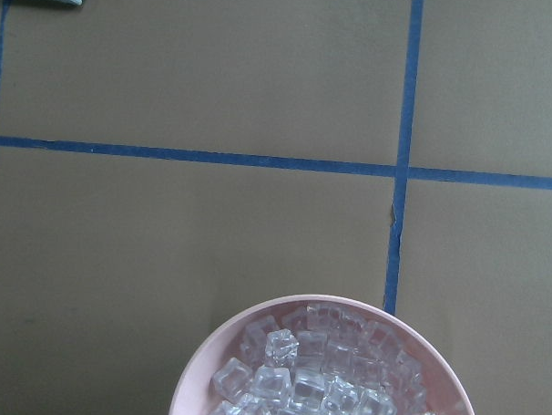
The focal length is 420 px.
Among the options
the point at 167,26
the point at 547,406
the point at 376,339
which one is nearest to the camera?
the point at 376,339

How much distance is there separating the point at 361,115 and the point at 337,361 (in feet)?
0.68

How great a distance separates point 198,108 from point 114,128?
0.09 meters

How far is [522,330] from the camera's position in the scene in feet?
1.12

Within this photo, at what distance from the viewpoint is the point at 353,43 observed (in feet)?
1.23

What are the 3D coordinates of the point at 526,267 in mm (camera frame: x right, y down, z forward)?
(206, 50, 344)

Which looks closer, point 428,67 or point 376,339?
point 376,339

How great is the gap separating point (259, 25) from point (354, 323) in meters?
0.28

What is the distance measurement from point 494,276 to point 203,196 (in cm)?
26.0

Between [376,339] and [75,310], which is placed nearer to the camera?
[376,339]

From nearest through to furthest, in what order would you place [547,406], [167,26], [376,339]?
[376,339] < [547,406] < [167,26]

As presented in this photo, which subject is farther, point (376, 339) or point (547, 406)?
point (547, 406)

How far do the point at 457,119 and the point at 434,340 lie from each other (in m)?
0.19

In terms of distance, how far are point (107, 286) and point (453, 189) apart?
0.33 m

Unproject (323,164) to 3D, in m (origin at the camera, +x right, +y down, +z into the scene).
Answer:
(0.043, -0.038, 0.373)

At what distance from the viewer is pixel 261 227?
380 mm

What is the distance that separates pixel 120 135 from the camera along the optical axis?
0.41 meters

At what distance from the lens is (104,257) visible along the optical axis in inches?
15.82

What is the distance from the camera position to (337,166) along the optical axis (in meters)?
0.37

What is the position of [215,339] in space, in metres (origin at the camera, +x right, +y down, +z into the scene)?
(-0.041, 0.089, 0.286)

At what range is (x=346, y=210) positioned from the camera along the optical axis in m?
0.37

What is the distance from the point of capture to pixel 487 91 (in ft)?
1.16

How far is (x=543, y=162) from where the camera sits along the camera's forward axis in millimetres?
345
